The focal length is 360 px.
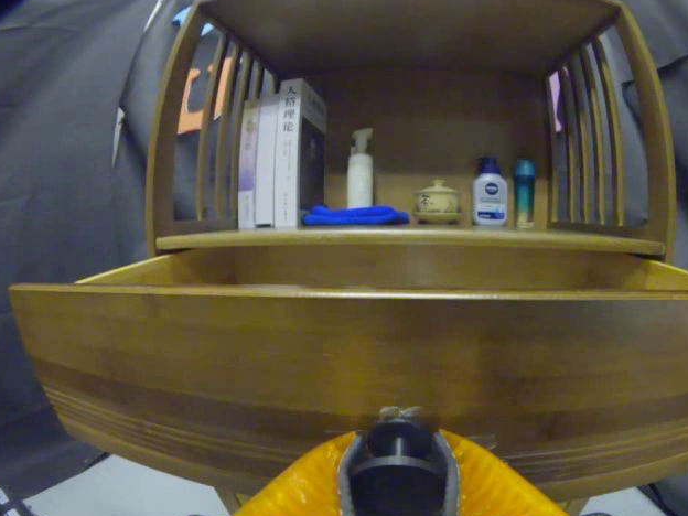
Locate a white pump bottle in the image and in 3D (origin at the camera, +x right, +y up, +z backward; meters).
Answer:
[359, 170], at (0.024, 0.176, -0.605)

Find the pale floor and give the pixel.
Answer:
[129, 502]

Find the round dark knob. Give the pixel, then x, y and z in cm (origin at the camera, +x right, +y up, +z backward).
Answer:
(395, 470), at (1.4, -7.6, -9.2)

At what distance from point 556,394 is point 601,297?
2.00 inches

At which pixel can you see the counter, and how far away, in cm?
(410, 240), 29.9 cm

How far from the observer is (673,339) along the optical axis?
0.340 feet

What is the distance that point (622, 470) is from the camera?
0.110 metres

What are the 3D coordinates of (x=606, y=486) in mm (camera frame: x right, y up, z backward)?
(139, -142, -112)

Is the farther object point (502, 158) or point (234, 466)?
point (502, 158)

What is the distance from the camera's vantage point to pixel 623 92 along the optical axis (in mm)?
713

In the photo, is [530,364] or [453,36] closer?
[530,364]

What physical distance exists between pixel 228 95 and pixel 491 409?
0.556 metres

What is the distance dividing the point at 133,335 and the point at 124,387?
0.043 meters

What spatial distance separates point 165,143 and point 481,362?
39.5 cm

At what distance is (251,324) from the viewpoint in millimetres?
140

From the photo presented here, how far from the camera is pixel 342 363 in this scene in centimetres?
13.5

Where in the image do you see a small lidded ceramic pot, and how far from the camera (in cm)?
(438, 202), 55.8 cm

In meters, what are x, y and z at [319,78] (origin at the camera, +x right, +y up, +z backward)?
(-0.068, 0.425, -0.644)

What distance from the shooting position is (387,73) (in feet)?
2.033

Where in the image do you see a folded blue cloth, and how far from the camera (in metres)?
(354,216), 0.521 metres

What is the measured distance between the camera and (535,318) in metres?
0.117

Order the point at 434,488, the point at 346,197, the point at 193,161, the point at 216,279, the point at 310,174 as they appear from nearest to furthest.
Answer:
the point at 434,488 → the point at 216,279 → the point at 310,174 → the point at 346,197 → the point at 193,161

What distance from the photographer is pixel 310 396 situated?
0.138 metres
